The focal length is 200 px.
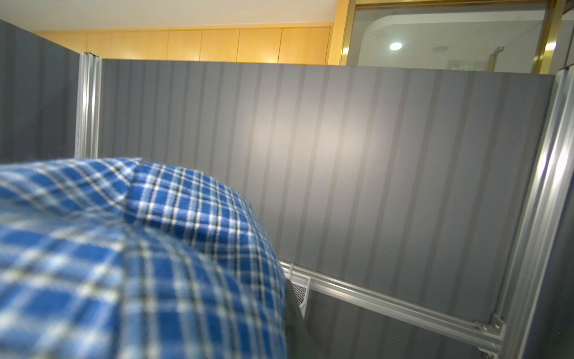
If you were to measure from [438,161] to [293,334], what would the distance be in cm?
48.7

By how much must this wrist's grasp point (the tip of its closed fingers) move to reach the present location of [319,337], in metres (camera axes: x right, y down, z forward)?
(0.108, 0.339, 0.420)

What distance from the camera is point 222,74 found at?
21.45 inches

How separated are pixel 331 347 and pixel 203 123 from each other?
0.65 m

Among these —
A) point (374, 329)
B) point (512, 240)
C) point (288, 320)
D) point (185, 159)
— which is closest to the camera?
point (288, 320)

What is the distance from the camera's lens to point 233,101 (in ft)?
1.77

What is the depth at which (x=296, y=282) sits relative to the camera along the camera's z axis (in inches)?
19.47

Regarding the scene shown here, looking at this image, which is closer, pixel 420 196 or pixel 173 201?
pixel 173 201

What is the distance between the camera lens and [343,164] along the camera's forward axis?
1.534 feet

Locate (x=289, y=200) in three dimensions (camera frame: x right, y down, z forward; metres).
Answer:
(0.030, 0.061, 0.512)

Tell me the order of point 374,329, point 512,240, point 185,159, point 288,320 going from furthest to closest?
point 185,159
point 374,329
point 512,240
point 288,320

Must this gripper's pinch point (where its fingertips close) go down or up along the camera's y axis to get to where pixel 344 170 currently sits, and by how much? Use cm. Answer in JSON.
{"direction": "up", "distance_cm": 6.0}

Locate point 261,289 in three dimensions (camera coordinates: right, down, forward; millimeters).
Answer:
(-6, 38, 71)

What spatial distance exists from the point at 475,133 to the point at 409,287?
0.33 metres

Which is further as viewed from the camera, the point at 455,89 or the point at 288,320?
the point at 455,89

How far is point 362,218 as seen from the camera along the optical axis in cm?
46.4

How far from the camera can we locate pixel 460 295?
420 mm

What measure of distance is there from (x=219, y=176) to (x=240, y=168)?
68 millimetres

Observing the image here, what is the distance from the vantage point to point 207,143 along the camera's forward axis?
1.879 ft

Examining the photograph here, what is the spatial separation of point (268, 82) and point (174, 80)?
296 millimetres

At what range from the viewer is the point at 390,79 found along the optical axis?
432mm

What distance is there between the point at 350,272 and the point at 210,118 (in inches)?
20.55

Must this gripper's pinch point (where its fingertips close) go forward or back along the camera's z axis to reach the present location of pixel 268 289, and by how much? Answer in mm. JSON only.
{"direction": "back", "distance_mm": 22}

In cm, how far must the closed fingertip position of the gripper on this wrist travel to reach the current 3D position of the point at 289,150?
42.2

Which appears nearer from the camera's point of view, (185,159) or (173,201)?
(173,201)

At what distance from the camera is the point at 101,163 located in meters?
0.07

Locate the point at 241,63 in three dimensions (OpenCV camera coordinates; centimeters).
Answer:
(-9.4, -27.3, 52.7)
